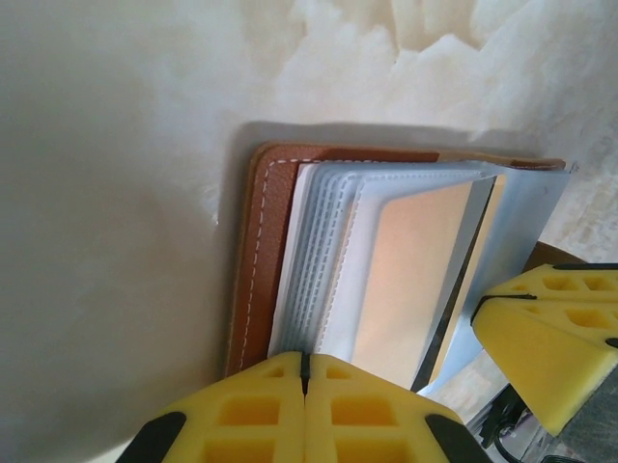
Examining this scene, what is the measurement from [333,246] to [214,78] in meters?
0.040

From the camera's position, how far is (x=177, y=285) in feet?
0.240

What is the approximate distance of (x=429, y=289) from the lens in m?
0.115

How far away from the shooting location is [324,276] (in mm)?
83

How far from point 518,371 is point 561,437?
21 millimetres

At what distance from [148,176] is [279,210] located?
0.081 feet

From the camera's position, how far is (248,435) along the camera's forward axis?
0.059 m

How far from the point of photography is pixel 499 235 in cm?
13.4

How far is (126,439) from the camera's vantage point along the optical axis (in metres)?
0.082

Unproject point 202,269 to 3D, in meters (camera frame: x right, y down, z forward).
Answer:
(-0.020, 0.007, 0.075)

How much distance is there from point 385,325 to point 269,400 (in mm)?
48

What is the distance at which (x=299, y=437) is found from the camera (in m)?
0.058

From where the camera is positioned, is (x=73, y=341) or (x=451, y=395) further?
(x=451, y=395)

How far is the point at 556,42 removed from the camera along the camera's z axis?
0.129 metres

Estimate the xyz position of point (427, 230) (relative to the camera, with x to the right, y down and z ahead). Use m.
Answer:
(0.033, -0.001, 0.100)

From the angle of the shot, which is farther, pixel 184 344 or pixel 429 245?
pixel 429 245

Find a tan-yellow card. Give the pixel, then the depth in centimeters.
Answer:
(417, 274), 10.7 centimeters

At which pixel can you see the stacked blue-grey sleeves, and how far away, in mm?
(323, 260), 82 mm

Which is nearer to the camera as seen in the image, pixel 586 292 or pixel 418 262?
pixel 418 262
